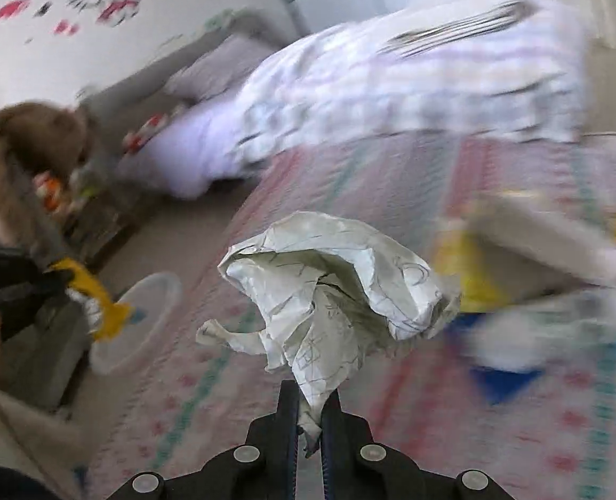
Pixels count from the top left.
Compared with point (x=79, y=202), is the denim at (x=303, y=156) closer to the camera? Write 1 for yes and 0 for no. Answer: No denim in view
Which one is closer to the lens, point (x=335, y=494) or point (x=75, y=146), in this image? Answer: Point (x=335, y=494)
Locate a patterned bedspread with one point. Answer: (x=494, y=465)
